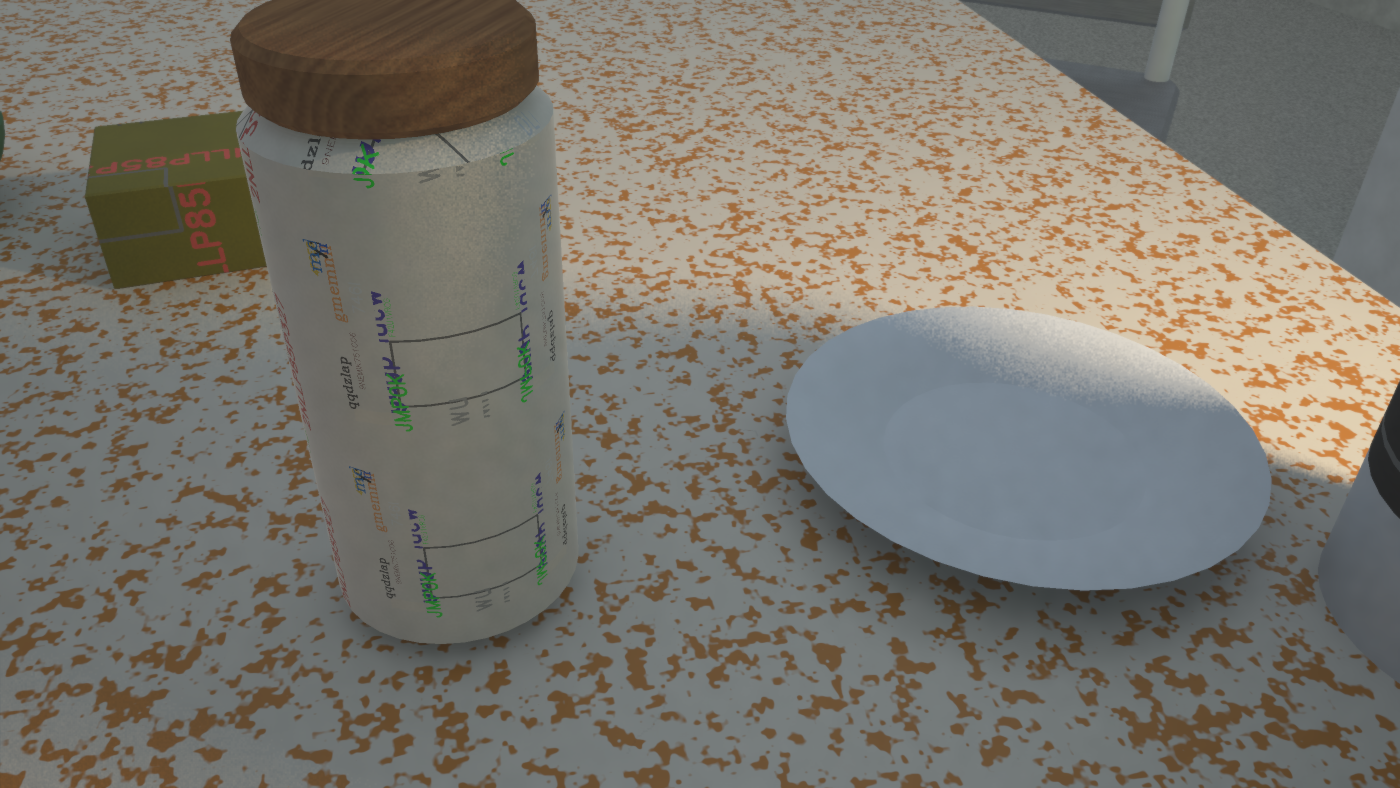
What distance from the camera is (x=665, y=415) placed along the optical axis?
373mm

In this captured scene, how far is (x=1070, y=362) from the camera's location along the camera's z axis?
386 millimetres

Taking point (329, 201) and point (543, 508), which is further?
point (543, 508)

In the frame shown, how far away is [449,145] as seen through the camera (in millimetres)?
212

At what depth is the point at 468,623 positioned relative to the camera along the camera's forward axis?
27.7cm

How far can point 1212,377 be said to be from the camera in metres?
0.399

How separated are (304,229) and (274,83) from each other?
28mm

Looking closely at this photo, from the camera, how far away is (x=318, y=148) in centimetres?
20.9

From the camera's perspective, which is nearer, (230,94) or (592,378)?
(592,378)

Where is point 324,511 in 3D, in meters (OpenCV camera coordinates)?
(-0.093, 0.029, 0.275)

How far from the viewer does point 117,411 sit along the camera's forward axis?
36.9 cm

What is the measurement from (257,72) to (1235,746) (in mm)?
263

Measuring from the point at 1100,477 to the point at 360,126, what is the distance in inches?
9.65

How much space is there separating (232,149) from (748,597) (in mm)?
296

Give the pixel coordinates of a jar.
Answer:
(419, 299)

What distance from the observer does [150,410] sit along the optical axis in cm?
37.0

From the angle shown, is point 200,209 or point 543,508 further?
point 200,209

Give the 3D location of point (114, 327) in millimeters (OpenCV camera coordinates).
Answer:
(-219, -25, 413)
